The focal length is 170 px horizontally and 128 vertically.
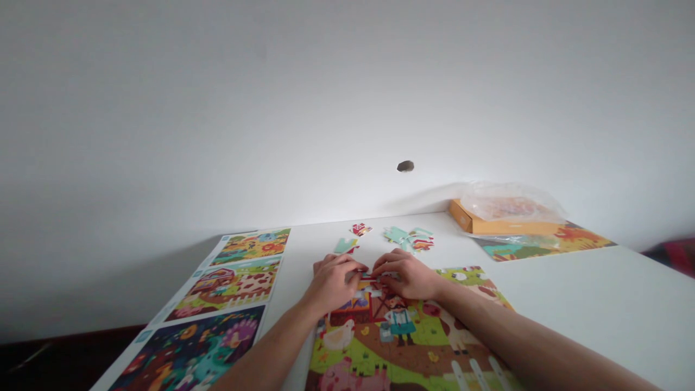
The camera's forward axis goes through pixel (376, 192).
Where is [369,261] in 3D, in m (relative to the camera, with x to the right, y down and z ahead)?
(-0.015, 0.196, 0.363)

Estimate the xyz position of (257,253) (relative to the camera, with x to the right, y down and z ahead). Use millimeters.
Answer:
(-286, 191, 404)

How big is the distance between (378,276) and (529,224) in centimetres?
40.8

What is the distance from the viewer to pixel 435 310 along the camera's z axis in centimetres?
27.2

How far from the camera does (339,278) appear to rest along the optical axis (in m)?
0.282

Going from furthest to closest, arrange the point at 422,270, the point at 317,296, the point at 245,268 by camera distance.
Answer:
the point at 245,268 > the point at 422,270 > the point at 317,296

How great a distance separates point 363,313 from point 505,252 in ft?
1.123

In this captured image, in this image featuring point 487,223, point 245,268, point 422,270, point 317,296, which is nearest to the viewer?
point 317,296

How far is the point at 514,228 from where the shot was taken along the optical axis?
42.1 cm

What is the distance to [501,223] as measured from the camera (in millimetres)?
418

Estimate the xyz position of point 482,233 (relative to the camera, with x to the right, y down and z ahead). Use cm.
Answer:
(26.4, 13.4, 42.1)

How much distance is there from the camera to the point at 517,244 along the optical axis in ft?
1.277

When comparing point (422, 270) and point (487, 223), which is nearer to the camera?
point (422, 270)

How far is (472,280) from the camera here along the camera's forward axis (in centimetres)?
31.8

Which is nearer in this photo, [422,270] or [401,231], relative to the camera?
[422,270]

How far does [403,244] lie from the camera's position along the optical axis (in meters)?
0.414

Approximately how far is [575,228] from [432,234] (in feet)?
1.237

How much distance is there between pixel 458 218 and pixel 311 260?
40.7cm

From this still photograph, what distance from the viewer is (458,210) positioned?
48.1 cm

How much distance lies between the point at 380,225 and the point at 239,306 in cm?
34.6

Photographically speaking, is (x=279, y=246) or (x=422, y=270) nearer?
(x=422, y=270)

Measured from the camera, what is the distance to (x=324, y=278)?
28.0 cm

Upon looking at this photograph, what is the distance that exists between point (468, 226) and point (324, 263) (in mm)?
359
